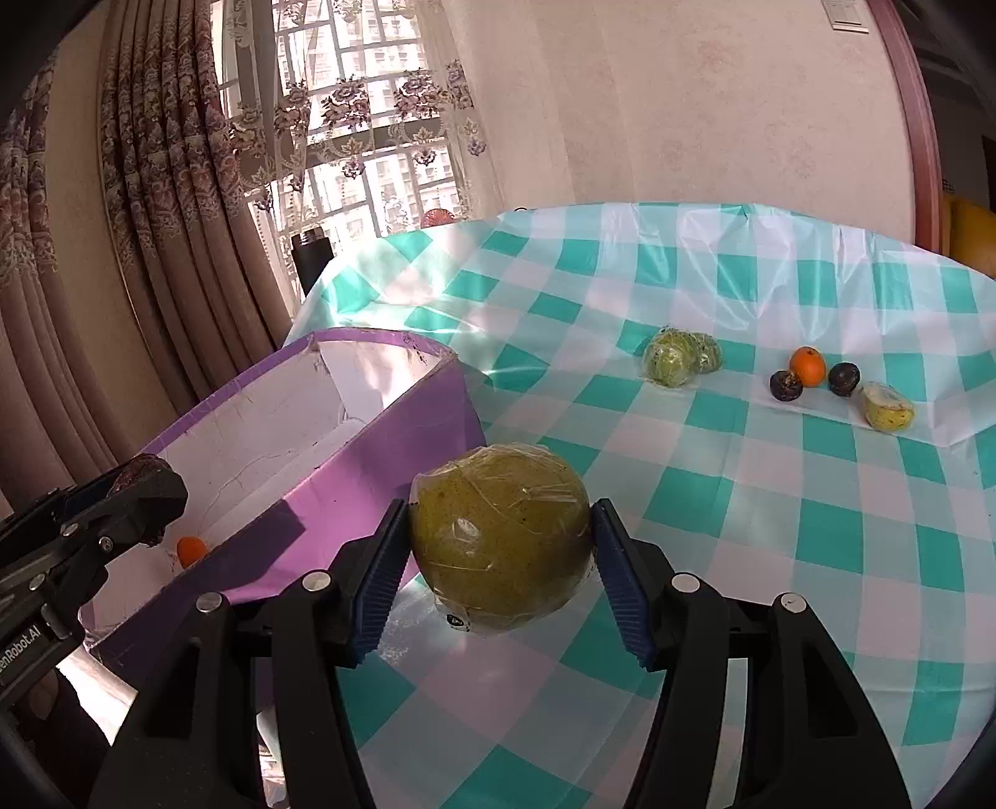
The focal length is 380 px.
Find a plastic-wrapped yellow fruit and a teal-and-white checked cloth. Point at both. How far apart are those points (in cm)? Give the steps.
Plastic-wrapped yellow fruit: pixel (499, 521), depth ≈ 9.8 cm
Teal-and-white checked cloth: pixel (759, 495), depth ≈ 22.9 cm
Offset in the image plane ≈ 19.0 cm
Depth offset = 22.9 - 9.8 = 13.1 cm
Straight-line distance = √(offset in the image plane² + depth offset²) = √(19.0² + 13.1²) = 23.1 cm
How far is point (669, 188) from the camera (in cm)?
82.5
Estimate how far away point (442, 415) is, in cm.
22.7
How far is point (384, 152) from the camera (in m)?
0.96
